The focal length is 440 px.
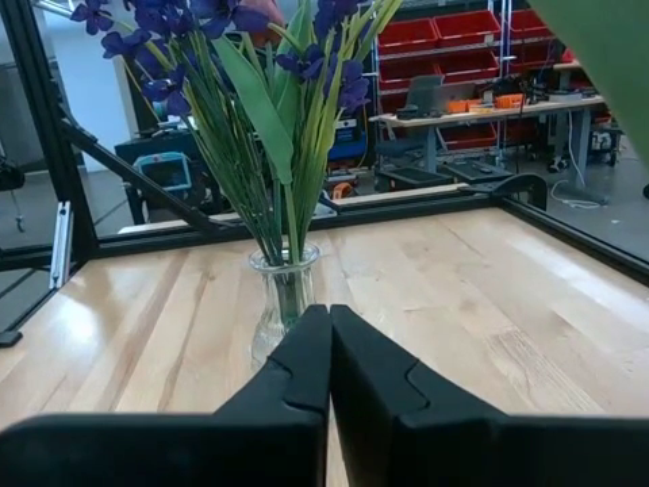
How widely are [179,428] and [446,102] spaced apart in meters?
3.559

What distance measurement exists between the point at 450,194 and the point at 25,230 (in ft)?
13.895

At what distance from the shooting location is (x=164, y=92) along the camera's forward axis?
26.9cm

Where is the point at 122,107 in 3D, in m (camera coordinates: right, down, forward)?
(-2.132, -1.431, 4.432)

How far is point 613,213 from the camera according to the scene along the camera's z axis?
3094 mm

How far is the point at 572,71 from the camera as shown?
368.9 centimetres

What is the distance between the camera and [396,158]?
12.015 feet

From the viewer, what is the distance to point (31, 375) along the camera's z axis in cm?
41.5

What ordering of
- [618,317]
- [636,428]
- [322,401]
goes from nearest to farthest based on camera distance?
1. [636,428]
2. [322,401]
3. [618,317]

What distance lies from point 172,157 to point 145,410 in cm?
241.7

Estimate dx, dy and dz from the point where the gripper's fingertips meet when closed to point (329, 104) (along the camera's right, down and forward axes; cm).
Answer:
(0.1, -10.1, 15.0)

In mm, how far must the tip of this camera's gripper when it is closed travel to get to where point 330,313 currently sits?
10

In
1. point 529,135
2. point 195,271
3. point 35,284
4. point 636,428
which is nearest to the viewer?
point 636,428

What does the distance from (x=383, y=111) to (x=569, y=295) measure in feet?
13.173

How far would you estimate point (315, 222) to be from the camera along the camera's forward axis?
0.763 metres

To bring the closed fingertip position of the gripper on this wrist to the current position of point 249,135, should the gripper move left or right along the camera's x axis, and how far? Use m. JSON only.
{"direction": "left", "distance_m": 0.050}

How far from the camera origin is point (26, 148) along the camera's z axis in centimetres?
373.2

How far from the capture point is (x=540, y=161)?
13.605 feet

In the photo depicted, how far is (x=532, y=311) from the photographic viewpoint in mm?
456

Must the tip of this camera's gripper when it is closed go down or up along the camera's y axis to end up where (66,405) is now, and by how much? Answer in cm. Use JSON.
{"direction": "down", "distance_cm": 12.5}

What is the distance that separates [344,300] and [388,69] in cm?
414.5

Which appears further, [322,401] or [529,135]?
[529,135]

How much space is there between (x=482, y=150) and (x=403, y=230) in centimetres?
347.0

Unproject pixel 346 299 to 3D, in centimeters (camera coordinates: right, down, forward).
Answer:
(2.5, 6.6, 51.4)

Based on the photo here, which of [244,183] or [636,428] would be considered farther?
[244,183]

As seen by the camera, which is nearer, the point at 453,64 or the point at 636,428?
the point at 636,428

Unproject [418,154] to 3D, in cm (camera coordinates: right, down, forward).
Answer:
(75.2, -71.8, 362.1)
